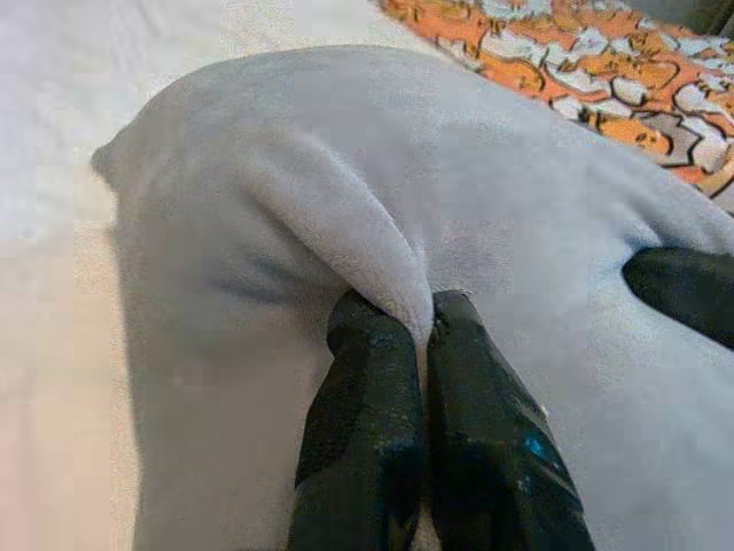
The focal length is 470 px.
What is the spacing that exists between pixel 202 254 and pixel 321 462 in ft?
0.238

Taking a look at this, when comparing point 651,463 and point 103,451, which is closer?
point 651,463

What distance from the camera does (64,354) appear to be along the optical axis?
0.273 m

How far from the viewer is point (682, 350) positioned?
113 millimetres

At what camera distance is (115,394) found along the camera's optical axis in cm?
25.9

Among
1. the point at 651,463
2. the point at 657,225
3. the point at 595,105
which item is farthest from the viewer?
the point at 595,105

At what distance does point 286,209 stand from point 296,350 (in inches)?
1.20

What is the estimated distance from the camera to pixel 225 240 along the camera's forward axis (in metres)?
0.110

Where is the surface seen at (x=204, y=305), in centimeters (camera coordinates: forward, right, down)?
(12.0, -4.3, 0.7)

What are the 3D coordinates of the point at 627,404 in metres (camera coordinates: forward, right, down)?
(0.097, 0.053, 0.026)

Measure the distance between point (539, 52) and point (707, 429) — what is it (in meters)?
0.867

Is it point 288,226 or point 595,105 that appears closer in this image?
point 288,226

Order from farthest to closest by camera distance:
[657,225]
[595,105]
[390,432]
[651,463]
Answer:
[595,105], [657,225], [651,463], [390,432]

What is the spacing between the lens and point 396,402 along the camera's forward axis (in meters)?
0.066

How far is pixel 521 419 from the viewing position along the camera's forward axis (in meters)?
0.063

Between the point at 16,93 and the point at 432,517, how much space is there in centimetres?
59.6

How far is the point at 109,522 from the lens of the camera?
21.5cm

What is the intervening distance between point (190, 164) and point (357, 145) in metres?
0.050

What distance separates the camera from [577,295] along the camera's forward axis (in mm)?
115

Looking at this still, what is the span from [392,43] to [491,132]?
2.384 ft

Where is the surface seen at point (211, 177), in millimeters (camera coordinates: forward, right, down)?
(118, -40, -25)

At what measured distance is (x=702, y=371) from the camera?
10.8cm

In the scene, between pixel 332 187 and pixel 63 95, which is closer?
pixel 332 187
